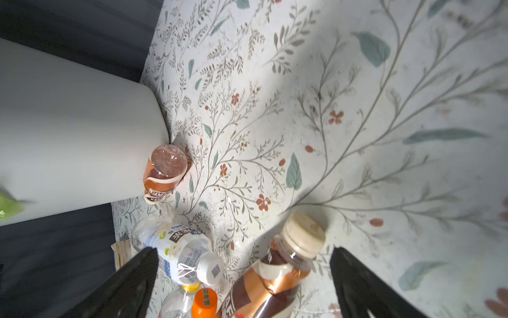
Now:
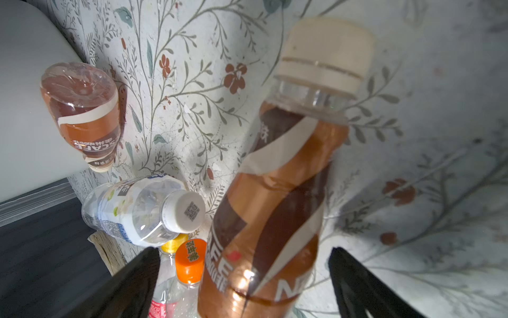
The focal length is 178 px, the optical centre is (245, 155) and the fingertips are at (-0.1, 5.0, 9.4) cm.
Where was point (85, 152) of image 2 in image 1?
[150, 193]
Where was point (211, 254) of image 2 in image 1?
[227, 310]
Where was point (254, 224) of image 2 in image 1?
[254, 303]
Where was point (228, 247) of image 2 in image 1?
[238, 310]
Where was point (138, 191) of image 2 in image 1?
[185, 243]
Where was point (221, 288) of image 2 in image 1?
out of view
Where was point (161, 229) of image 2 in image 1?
[190, 273]
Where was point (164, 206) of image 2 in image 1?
[200, 261]
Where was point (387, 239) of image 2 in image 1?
out of view
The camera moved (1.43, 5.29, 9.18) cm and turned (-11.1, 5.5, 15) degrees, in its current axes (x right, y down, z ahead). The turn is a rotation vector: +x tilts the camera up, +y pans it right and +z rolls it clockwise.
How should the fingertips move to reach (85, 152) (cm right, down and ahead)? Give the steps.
In image 1: (150, 193)
Lens distortion: small
Without the rotation = (150, 193) rotated by (11.1, -5.5, -15) degrees = (140, 185)
Shift in x = 140 − 85 = 55 px
Pixels from centre = 140 − 245 = -105 px
Depth = (focal length × move right − pixels from centre × move ahead) / shift = (178 × 1.43 − (-105) × 9.18) / 55 = (254.54 − (-963.9)) / 55 = 1218.44 / 55 = 22.2 cm
Right of the camera = (x − centre x) × depth / focal length = (85 − 245) × 22.2 / 178 = -20.0 cm
Down from the camera = (y − centre y) × depth / focal length = (152 − 155) × 22.2 / 178 = -0.4 cm
Offset = (right, down, depth) − fingertips = (-20.0, -0.4, 22.2) − (-0.1, 5.0, 9.4) = (-19.9, -5.4, 12.8) cm
Between the fingers? no
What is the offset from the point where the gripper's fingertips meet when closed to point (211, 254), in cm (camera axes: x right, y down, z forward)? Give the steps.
In image 1: (227, 310)
Lens distortion: small, but non-square pixels can throw off triangulation
Estimated depth ≈ 8.7 cm
Right of the camera ≈ -1.6 cm
Down from the camera ≈ 4.5 cm
Offset = (right, down, depth) − fingertips = (-1.6, 4.5, 8.7) − (-0.1, 5.0, 9.4) = (-1.5, -0.5, -0.7) cm
Between the fingers? yes
